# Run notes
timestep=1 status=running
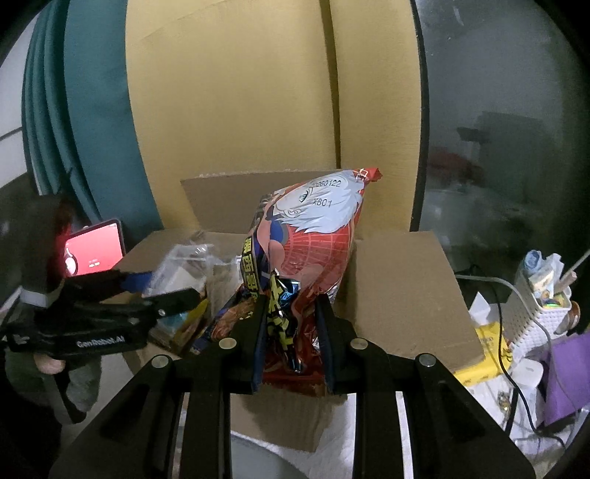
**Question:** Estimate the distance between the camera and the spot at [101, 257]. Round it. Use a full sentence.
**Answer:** From the viewpoint of this photo, the spot at [101, 257] is 38 centimetres away.

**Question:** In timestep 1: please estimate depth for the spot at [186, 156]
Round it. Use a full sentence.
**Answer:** In camera coordinates, the spot at [186, 156] has a depth of 30 centimetres.

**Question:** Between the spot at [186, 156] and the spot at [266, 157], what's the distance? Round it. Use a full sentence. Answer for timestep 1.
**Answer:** The straight-line distance between the spot at [186, 156] and the spot at [266, 157] is 13 centimetres.

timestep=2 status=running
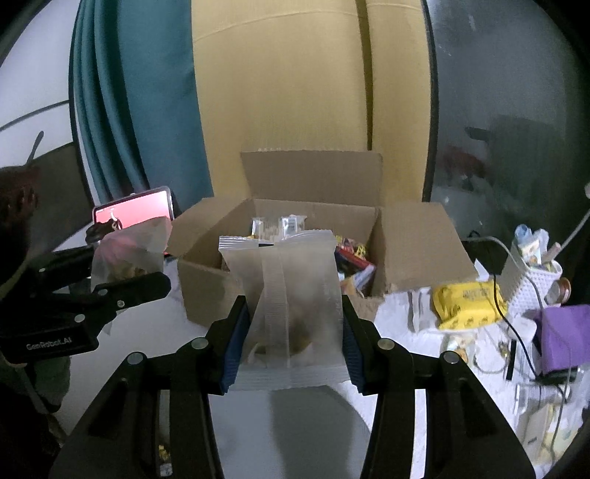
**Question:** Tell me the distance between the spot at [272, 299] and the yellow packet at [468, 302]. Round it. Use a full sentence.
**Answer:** The spot at [272, 299] and the yellow packet at [468, 302] sit about 32 centimetres from each other.

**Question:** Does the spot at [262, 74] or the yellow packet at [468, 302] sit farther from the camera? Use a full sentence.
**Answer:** From the camera's viewpoint, the farther of the spot at [262, 74] and the yellow packet at [468, 302] is the spot at [262, 74].

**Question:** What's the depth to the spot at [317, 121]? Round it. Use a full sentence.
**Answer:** The spot at [317, 121] has a depth from the camera of 34 centimetres.

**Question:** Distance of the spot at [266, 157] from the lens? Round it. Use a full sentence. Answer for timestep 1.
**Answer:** The distance from the camera to the spot at [266, 157] is 28 centimetres.

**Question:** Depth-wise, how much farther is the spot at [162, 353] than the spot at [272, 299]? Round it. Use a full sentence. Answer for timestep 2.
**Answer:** Depth-wise, the spot at [162, 353] exceeds the spot at [272, 299] by 19 centimetres.

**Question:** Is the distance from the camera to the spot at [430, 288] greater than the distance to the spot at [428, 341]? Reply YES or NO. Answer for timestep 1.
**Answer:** YES

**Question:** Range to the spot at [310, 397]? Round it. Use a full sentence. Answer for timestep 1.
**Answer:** The spot at [310, 397] has a depth from the camera of 15 centimetres.

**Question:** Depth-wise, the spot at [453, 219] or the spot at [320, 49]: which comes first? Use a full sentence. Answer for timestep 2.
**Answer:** Between the spot at [453, 219] and the spot at [320, 49], the lens is nearest to the spot at [320, 49].

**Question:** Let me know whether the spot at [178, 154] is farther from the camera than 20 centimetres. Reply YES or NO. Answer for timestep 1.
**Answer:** YES

